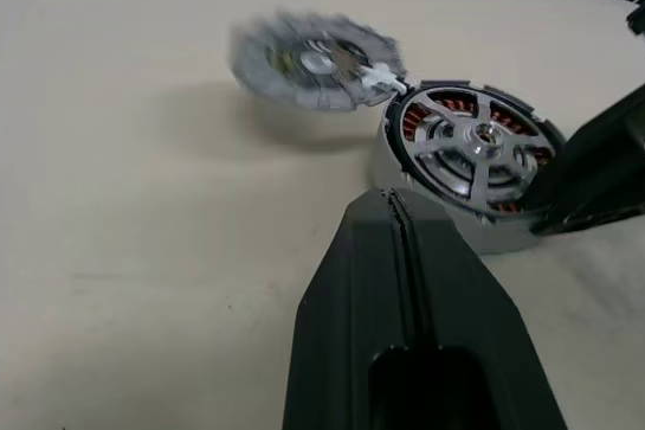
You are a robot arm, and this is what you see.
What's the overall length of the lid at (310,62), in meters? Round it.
0.09 meters

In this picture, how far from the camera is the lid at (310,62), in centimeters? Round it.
23 centimeters

